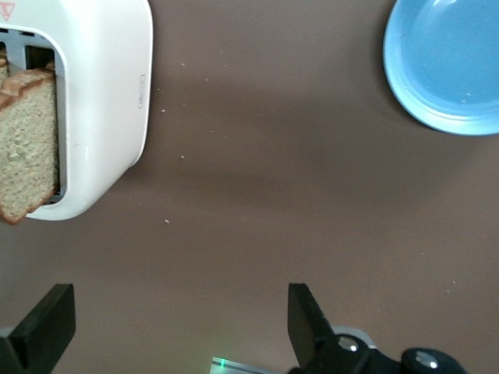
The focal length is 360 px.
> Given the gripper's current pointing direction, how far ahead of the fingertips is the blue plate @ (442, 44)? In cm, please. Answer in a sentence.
Depth-wise, along the approach, the blue plate @ (442, 44) lies in front of the fingers by 22.3 cm.
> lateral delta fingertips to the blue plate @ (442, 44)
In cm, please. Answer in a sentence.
The lateral shift required before the jaws line up with the blue plate @ (442, 44) is 25.5 cm right.
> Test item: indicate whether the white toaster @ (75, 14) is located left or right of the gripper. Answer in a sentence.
Relative to the gripper, the white toaster @ (75, 14) is on the left.
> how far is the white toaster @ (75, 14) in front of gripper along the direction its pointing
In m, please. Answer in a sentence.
Measured along the approach axis, the fingertips are short of the white toaster @ (75, 14) by 0.115 m.
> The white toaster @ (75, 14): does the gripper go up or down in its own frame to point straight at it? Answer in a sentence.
In the gripper's own frame, the vertical direction toward the white toaster @ (75, 14) is up.
